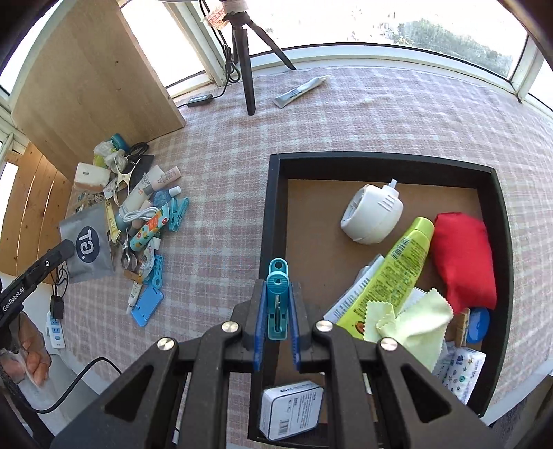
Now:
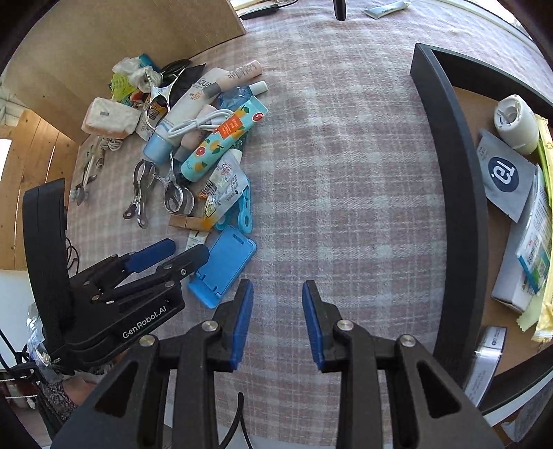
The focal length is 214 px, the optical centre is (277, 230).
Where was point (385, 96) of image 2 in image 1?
[248, 201]
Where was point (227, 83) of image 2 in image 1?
[157, 186]
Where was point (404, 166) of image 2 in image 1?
[244, 259]
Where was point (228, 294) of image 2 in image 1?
[150, 320]
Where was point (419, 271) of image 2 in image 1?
hidden
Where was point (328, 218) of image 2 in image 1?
[194, 287]
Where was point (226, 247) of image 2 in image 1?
[149, 294]
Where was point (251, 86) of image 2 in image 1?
[170, 190]
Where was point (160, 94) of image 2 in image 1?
[123, 179]
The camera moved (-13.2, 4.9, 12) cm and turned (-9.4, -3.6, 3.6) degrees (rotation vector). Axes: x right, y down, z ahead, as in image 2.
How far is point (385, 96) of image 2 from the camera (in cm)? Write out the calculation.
Match in image 1: (248, 201)
Lens distortion: too large to triangulate
Depth ≈ 15.9 cm
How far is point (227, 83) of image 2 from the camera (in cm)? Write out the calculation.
Match in image 1: (157, 186)
Lens distortion: too large to triangulate
Depth ≈ 18.9 cm
